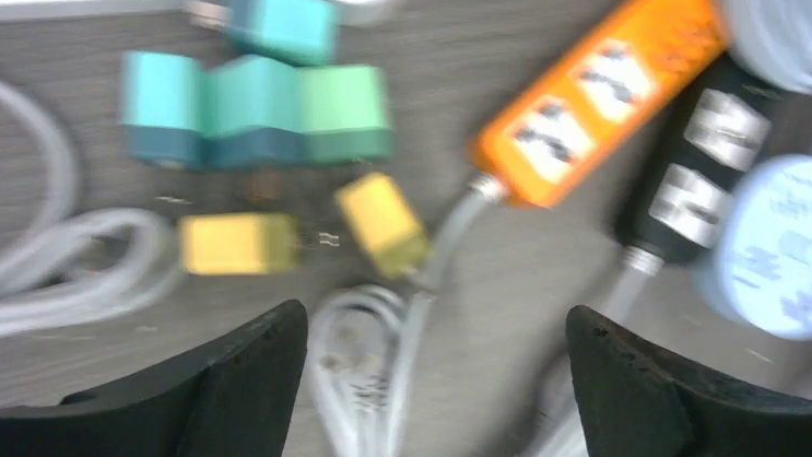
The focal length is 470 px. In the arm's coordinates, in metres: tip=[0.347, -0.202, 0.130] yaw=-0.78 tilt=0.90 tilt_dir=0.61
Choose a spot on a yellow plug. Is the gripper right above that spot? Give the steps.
Yellow plug: pixel (386, 227)
Where the gripper would land: (392, 287)
Error right in the image: about -0.008 m
Error up in the image: about 0.030 m
Image right, in the arm's axes = (cos(yaw), sin(yaw)) = (cos(-0.78), sin(-0.78)) = (0.711, -0.703)
Image up, in the arm's axes = (-sin(yaw), cos(yaw)) = (0.703, 0.711)
Move = error right * image right + error up * image up = -0.008 * (0.711, -0.703) + 0.030 * (0.703, 0.711) = (0.015, 0.027) m
Goal = tip + move = (0.347, -0.202) + (0.015, 0.027) = (0.362, -0.175) m
Length of the move = sqrt(0.015^2 + 0.027^2) = 0.031 m
Lined up (within 0.02 m)? 0.031 >= 0.02, so no
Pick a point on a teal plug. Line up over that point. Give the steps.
Teal plug: pixel (164, 75)
Where the gripper would land: (392, 287)
Error right in the image: about -0.102 m
Error up in the image: about 0.095 m
Image right, in the arm's axes = (cos(yaw), sin(yaw)) = (cos(-0.78), sin(-0.78)) = (0.711, -0.703)
Image up, in the arm's axes = (-sin(yaw), cos(yaw)) = (0.703, 0.711)
Move = error right * image right + error up * image up = -0.102 * (0.711, -0.703) + 0.095 * (0.703, 0.711) = (-0.006, 0.139) m
Goal = tip + move = (0.347, -0.202) + (-0.006, 0.139) = (0.341, -0.063) m
Length of the move = sqrt((-0.006)^2 + 0.139^2) = 0.139 m
Lined up already (within 0.02 m)? 0.139 >= 0.02, so no
